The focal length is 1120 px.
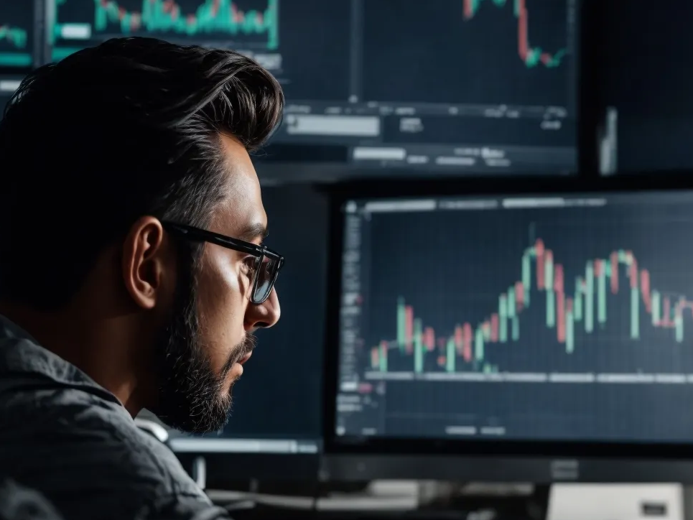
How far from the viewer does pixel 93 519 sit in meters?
0.71

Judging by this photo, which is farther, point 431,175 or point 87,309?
point 431,175

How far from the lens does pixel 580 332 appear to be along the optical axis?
66.6 inches

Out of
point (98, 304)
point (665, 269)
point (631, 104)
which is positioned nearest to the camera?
point (98, 304)

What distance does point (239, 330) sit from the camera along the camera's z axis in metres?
1.17

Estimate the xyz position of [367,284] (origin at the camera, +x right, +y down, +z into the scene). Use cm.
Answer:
(3, 4, 177)

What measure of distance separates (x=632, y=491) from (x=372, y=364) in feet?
1.50

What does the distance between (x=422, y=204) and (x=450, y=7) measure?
1.32 ft

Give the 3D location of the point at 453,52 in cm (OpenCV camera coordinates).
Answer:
(19, -36, 195)

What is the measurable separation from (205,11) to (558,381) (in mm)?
890

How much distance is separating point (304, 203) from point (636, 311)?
60 centimetres

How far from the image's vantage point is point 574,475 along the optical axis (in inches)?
65.4

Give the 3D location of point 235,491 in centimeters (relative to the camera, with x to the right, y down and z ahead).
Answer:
(-19, 41, 196)

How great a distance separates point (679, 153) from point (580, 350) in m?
0.48

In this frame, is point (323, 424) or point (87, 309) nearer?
point (87, 309)

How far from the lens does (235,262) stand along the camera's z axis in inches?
44.3

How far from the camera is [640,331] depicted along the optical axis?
5.48ft

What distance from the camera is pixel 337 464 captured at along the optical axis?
1.76 metres

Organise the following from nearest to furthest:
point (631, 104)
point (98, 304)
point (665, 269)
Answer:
point (98, 304)
point (665, 269)
point (631, 104)

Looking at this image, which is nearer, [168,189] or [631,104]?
[168,189]

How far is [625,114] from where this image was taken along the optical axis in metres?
1.98

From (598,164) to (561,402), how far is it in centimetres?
48

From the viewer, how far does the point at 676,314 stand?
65.3 inches
